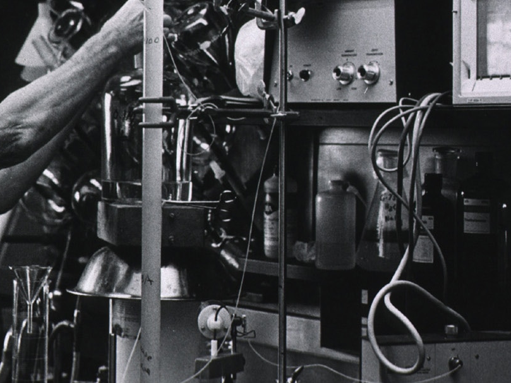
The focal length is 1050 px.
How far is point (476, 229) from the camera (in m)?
1.893
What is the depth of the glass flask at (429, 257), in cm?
192.8
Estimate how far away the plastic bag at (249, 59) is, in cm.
221.1
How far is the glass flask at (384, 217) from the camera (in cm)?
205.9
